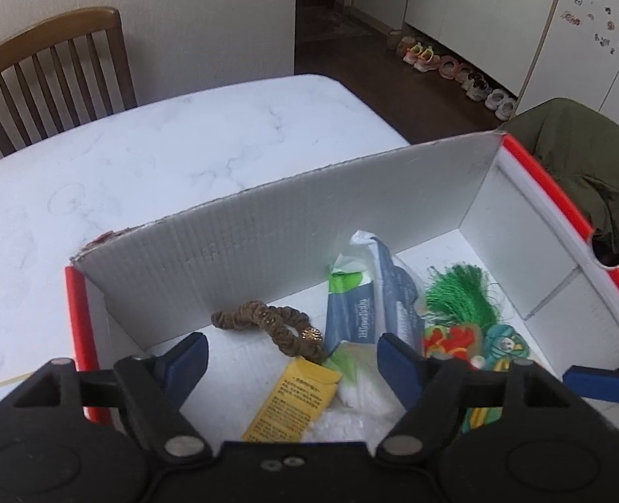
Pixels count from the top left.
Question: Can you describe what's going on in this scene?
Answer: A black gripper is held over an open cardboard box that has a few small items inside, including a scrunchie and some packets. The box is beside a white marbled table, with a chair at the upper left. Several shoes are lined up on the floor in the background.

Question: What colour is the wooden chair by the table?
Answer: The chair is brown.

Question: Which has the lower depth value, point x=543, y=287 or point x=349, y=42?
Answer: Looks like point x=543, y=287.

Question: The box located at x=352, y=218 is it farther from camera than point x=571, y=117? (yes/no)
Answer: No.

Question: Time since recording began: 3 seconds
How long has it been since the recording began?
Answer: It has been 3 seconds since the recording began.

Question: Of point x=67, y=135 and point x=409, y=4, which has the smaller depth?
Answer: point x=67, y=135

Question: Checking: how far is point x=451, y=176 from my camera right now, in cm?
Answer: It's roughly 22.0 centimeters from the lens.

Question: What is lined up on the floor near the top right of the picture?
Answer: It is a row of shoes.

